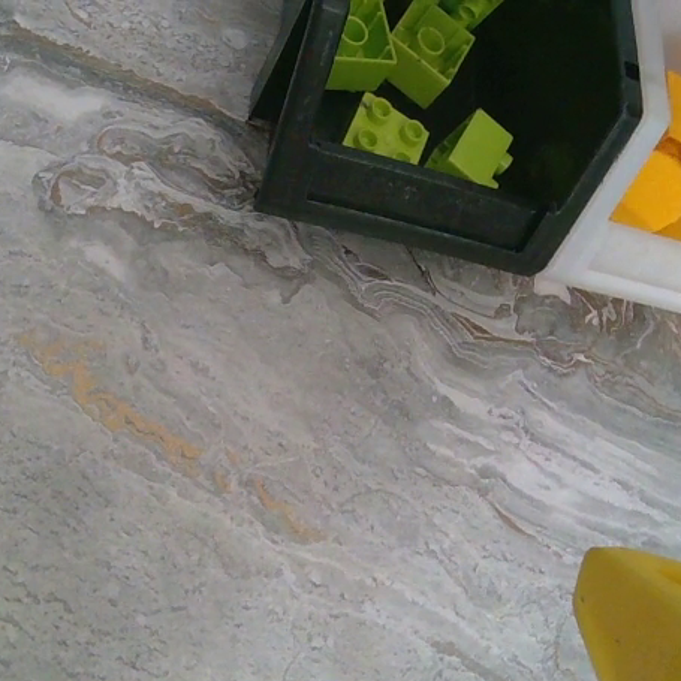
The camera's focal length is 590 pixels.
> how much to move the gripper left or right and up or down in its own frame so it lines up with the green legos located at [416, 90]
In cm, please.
Shift 6 cm to the right and 7 cm up.
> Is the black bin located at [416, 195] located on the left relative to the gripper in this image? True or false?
False.
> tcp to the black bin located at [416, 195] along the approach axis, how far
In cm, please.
The black bin located at [416, 195]: 14 cm.
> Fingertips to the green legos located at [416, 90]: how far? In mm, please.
It measures 231 mm.
